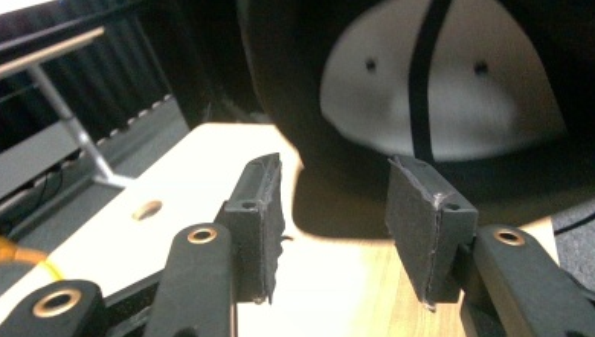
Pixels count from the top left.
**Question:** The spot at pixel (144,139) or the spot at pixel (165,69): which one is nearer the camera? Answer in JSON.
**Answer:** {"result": "spot at pixel (165,69)"}

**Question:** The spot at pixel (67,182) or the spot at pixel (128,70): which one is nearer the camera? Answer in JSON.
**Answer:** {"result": "spot at pixel (67,182)"}

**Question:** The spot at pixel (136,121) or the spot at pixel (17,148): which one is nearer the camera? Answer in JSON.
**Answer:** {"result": "spot at pixel (17,148)"}

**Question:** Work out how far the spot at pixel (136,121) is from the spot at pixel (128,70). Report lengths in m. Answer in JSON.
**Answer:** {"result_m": 0.35}

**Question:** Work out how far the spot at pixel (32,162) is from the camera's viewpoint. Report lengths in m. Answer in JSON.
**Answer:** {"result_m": 1.48}

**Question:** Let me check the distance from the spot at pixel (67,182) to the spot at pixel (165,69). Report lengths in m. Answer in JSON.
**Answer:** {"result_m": 1.00}

